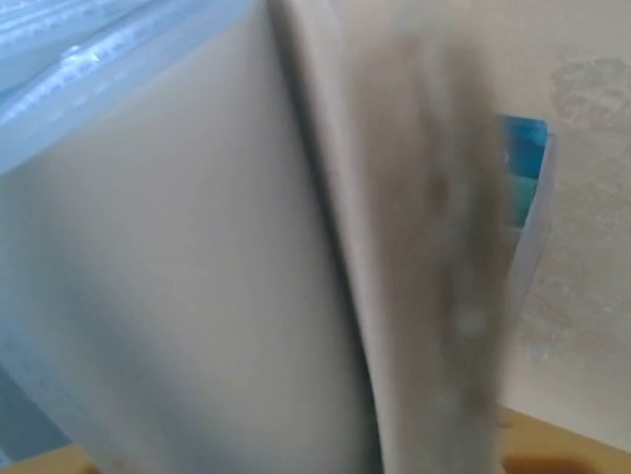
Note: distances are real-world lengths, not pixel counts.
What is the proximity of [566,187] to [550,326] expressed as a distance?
10.8 centimetres

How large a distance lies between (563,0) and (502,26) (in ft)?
0.198

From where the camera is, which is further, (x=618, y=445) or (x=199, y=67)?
(x=618, y=445)

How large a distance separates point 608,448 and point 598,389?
10.94 inches

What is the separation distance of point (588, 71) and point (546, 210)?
16.1 cm

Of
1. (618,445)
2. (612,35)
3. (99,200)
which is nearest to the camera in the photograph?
(99,200)

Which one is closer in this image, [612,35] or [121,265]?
[121,265]

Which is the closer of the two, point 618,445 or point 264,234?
point 264,234

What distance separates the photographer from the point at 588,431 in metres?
0.305

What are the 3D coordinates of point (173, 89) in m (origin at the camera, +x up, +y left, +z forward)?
(0.015, 0.014, 0.056)

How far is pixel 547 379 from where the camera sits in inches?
12.88

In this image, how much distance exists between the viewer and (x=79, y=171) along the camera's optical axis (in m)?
0.053

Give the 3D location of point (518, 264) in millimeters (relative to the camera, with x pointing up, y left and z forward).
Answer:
(-16, -120, 333)

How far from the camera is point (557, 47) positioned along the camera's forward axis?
0.474 metres

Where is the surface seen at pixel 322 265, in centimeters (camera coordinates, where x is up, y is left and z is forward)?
(-0.3, -0.1, 6.0)

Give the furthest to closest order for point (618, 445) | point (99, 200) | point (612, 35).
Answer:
point (612, 35), point (618, 445), point (99, 200)

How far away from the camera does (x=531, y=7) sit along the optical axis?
0.515 metres

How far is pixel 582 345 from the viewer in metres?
0.331

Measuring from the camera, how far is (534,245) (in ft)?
1.159

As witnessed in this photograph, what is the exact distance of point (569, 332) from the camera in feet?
1.109

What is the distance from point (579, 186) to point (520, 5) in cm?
22.5

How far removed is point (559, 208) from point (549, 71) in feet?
0.462

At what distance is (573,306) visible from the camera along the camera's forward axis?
34.6 cm
